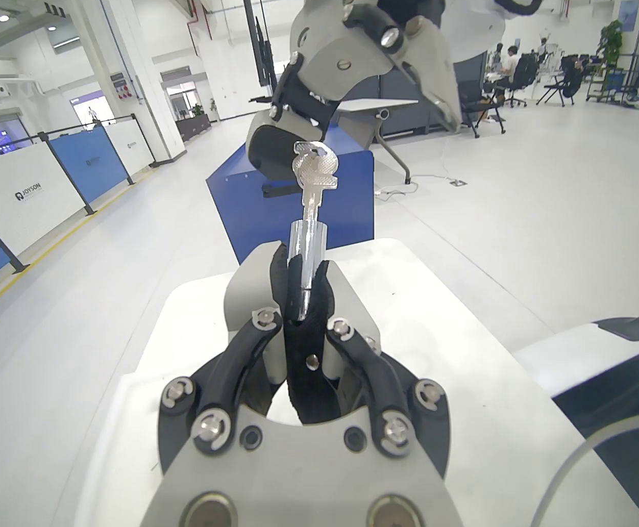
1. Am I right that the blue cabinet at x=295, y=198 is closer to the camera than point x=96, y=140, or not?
Yes.
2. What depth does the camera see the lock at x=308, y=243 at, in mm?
Approx. 122 millimeters.
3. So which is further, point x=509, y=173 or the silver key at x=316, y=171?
Point x=509, y=173.
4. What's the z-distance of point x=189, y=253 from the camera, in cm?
Approx. 195.0 centimeters.
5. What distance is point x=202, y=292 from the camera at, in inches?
Approx. 22.5 inches.
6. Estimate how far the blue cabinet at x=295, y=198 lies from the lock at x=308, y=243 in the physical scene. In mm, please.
Approx. 520 millimeters.
